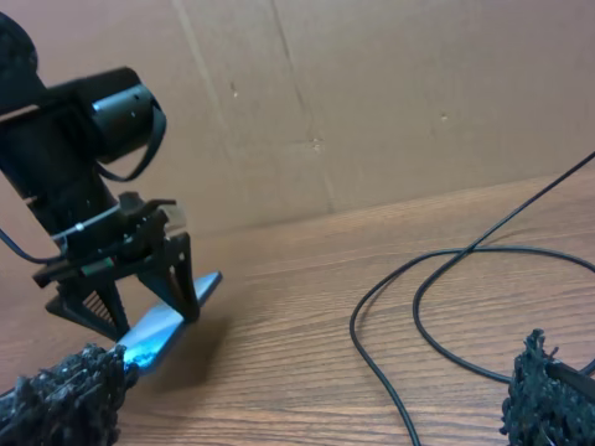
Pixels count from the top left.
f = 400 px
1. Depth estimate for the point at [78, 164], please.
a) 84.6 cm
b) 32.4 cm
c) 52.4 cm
b
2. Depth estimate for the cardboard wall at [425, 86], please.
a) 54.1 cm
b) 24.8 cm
a
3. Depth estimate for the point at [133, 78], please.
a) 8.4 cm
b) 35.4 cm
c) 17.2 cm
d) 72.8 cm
b
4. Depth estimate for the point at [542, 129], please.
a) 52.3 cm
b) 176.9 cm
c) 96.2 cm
a
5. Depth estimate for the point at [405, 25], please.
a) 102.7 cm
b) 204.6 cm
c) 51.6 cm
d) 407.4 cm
c
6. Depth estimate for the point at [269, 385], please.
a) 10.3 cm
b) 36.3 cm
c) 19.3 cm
b
